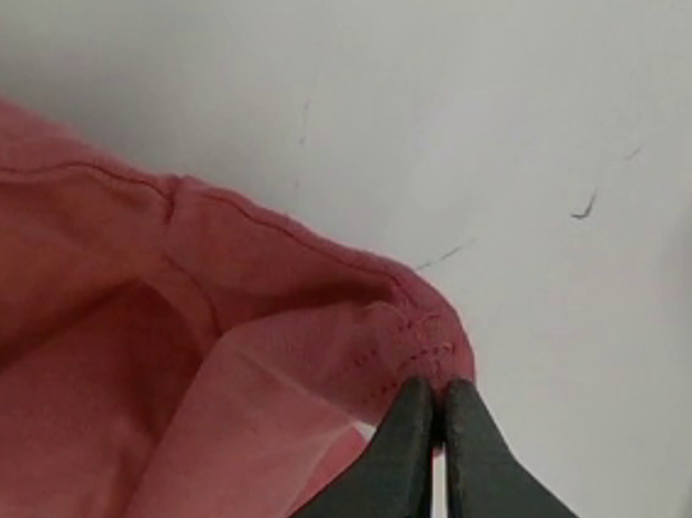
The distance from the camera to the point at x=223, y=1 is 0.287 m.
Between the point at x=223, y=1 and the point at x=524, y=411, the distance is 0.167 m.
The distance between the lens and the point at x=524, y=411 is 0.329 m.
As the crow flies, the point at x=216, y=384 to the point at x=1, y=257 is 0.058 m.
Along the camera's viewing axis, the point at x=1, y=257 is 0.224 m out.
